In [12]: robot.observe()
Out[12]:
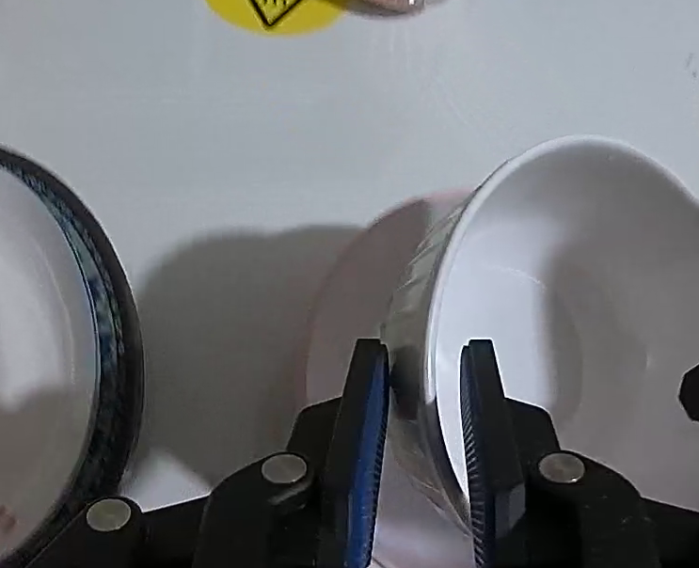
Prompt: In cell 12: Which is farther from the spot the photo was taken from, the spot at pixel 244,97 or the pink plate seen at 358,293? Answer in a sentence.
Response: I think the spot at pixel 244,97.

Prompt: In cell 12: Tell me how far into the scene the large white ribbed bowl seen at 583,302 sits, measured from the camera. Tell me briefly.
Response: About 7.0 inches.

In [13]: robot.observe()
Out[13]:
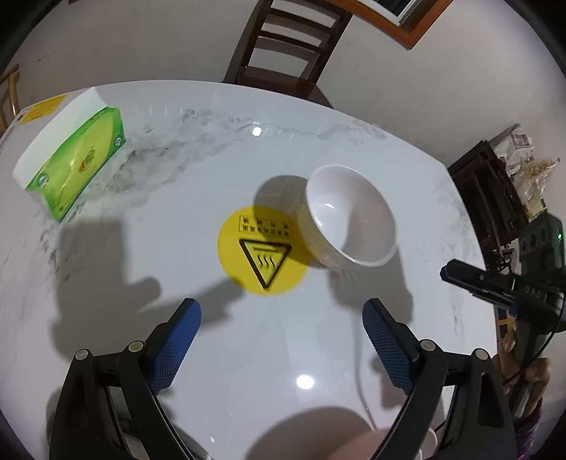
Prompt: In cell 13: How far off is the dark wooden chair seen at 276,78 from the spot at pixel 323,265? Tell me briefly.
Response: Around 32.1 inches.

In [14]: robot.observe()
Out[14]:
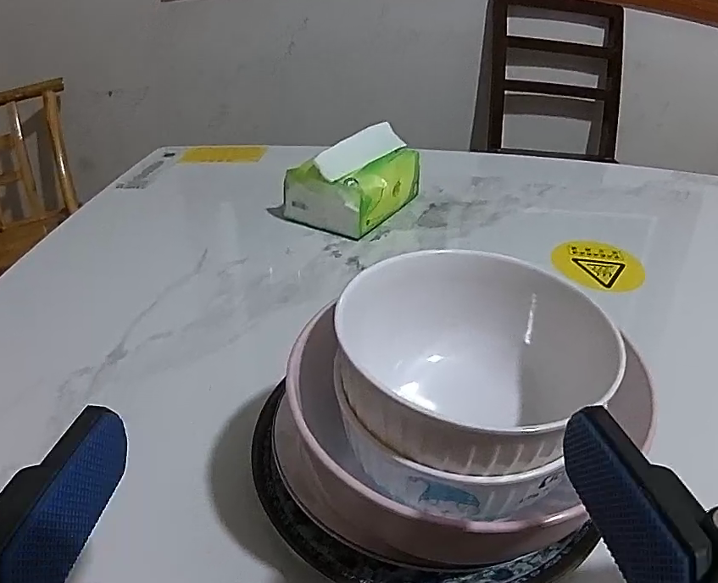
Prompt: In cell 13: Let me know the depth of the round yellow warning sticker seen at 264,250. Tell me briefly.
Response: Somewhere near 8.8 inches.

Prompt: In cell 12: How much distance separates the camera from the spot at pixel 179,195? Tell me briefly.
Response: Estimated at 10.7 inches.

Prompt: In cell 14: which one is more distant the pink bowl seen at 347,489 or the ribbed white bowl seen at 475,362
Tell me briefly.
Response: The ribbed white bowl, by depth.

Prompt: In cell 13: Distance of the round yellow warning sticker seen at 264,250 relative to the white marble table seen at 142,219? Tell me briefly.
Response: Around 5.2 inches.

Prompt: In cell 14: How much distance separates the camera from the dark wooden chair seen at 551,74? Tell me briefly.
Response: Somewhere near 45.5 inches.

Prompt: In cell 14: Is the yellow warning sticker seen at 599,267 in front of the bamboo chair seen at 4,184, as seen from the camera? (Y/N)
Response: Y

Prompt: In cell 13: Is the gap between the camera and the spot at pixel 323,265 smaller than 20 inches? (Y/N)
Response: Y

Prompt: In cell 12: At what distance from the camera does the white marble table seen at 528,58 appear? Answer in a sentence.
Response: Its depth is about 14.5 inches.

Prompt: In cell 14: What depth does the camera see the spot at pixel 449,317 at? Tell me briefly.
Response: 9.8 inches, roughly.

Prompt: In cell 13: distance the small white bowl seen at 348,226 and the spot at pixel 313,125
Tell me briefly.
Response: Close to 8.1 inches.

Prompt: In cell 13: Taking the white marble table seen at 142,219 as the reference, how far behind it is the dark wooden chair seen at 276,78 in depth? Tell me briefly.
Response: 20.0 inches, approximately.

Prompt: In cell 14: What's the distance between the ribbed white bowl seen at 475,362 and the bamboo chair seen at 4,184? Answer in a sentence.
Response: That's roughly 56.0 inches.

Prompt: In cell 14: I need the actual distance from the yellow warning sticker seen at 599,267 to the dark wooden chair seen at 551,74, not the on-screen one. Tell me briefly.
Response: Roughly 35.0 inches in a straight line.

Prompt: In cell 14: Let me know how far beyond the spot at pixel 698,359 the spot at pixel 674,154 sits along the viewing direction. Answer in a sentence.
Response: The spot at pixel 674,154 sits 35.2 inches further back.

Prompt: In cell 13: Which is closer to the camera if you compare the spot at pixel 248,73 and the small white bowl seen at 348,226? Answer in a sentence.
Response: The closer one is the small white bowl seen at 348,226.

